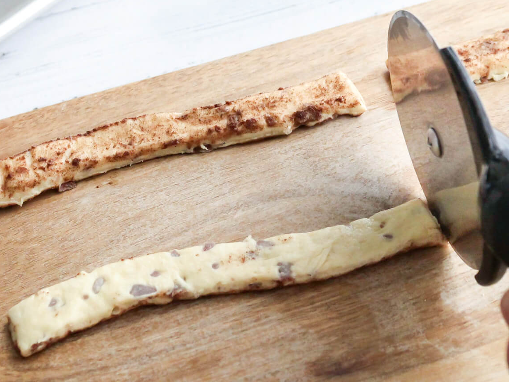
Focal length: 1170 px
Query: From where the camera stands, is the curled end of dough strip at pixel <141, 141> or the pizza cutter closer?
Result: The pizza cutter, it seems.
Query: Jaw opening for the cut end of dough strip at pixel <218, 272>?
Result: Best guess: 1.9 cm.
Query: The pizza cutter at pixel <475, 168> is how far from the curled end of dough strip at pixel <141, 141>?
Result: I'd say 13.7 cm.
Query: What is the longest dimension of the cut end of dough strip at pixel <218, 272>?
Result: Roughly 15.8 cm at its longest.
